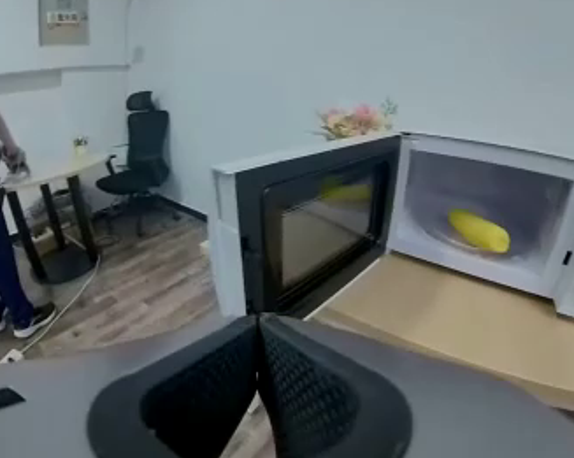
**Where along the depth axis is the point at 374,153, counting from the camera?**
37.4 cm.

**How do the point at 192,164 and the point at 380,188 compare, which is closer to the camera?**
The point at 380,188.

**between the point at 452,178 and the point at 150,206 which is further from camera**
The point at 150,206.

**How far is the point at 192,164 located from the point at 380,188?**
181.0 cm.

**Please compare the point at 380,167 and the point at 37,157 and say which is nearer to the camera.**
The point at 380,167.

**How long would a straight line from the point at 452,178 to the point at 380,167 be?**
35.8 cm.

